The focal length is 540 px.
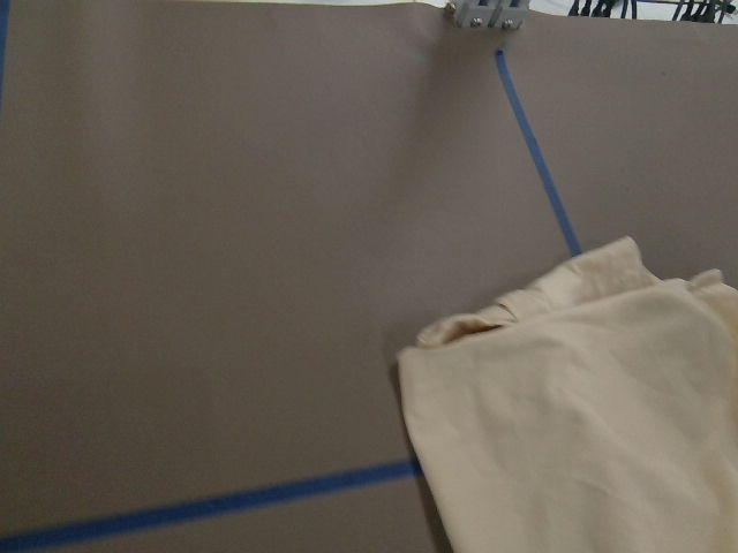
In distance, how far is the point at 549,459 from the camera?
1.069ft

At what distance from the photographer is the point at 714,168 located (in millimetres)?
487

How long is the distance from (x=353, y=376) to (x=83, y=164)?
22.5cm

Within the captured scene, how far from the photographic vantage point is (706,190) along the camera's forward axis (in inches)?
18.59

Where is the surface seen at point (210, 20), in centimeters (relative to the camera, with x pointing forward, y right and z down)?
(43.3, -12.9, -21.0)

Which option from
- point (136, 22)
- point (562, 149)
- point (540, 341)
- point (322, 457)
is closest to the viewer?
point (322, 457)

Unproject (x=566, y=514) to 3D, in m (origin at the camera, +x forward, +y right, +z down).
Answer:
(0.319, 0.117, 0.140)

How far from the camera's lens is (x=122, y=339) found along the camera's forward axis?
0.309 metres

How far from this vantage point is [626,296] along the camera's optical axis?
0.394m

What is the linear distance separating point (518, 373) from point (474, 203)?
0.439ft

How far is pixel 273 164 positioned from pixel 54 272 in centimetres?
15.7

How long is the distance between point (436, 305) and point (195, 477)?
181mm

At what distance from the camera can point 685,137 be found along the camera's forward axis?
497mm

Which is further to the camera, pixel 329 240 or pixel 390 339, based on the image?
pixel 329 240

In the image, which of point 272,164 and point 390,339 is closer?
point 390,339

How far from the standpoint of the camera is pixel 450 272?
37.7 cm

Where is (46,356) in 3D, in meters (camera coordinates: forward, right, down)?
(0.296, -0.178, 0.043)

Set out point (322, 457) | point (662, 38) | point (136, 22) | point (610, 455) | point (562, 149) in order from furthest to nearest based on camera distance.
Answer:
point (662, 38) > point (562, 149) > point (136, 22) > point (610, 455) > point (322, 457)

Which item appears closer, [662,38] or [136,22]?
[136,22]

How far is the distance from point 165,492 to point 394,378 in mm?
143

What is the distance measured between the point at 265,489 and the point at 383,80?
0.327 meters

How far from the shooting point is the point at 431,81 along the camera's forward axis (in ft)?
1.500

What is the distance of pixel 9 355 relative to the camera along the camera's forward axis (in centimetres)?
29.2
